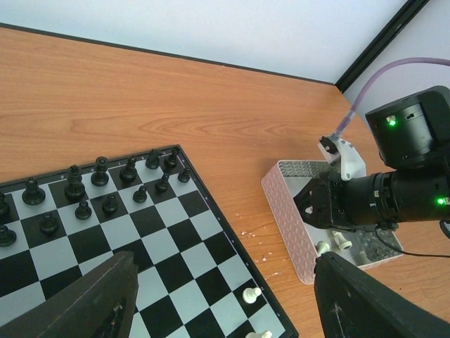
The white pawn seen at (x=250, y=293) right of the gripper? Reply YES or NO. YES
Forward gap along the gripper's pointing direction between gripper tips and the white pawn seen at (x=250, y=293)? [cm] roughly 14.2 cm
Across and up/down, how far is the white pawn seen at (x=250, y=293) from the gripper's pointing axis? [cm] right by 2.7 cm, then down by 17.5 cm
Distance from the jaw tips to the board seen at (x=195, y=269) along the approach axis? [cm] roughly 15.3 cm
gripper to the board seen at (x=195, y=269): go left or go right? left
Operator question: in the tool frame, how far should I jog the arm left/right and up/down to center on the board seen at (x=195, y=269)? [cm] left by 3.2 cm, then down by 15.1 cm
